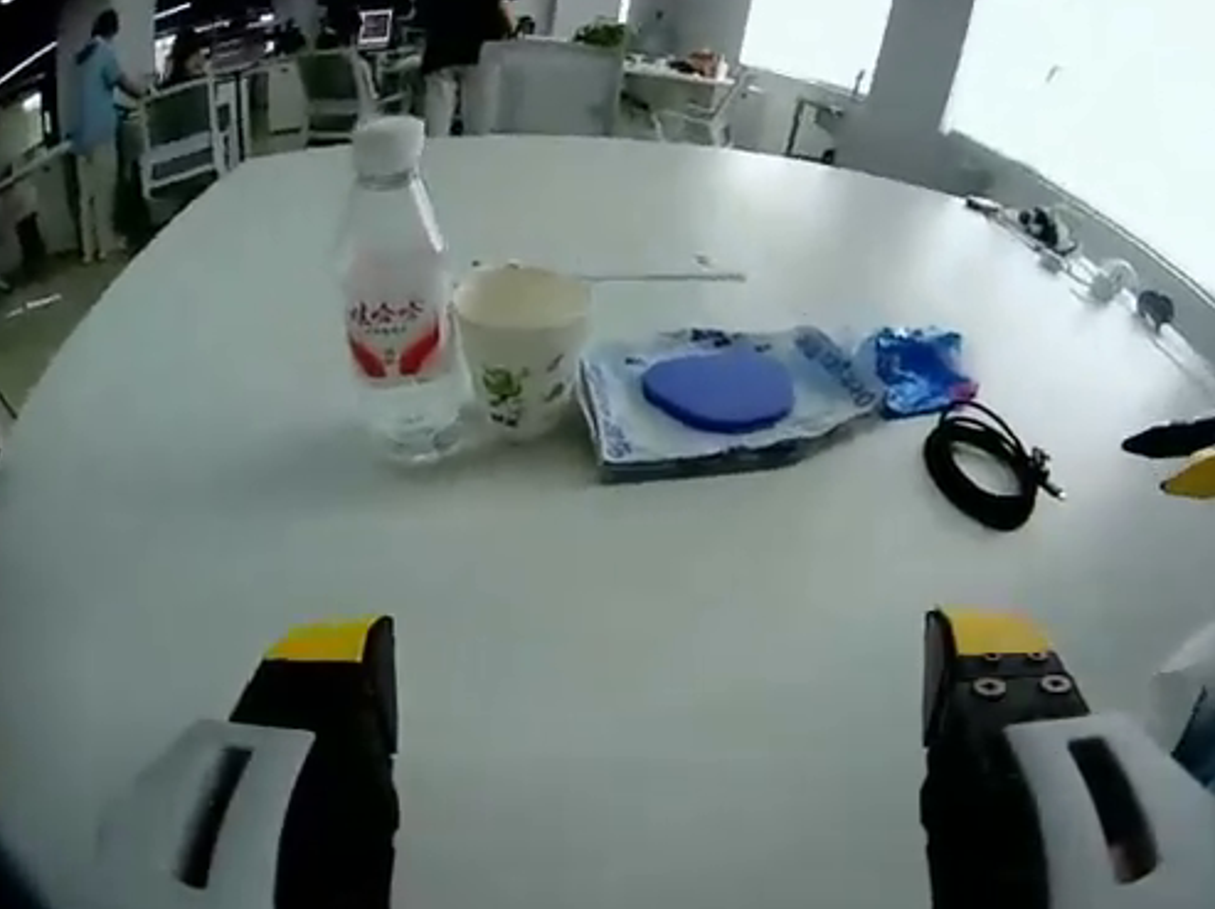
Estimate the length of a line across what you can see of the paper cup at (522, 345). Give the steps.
Actual size: about 9.8 cm
Endpoints: (522, 264), (522, 437)
Size in the image = 437 - 264 = 173 px
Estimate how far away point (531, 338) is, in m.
0.24
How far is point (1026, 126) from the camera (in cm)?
180.0
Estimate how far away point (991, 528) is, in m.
0.29
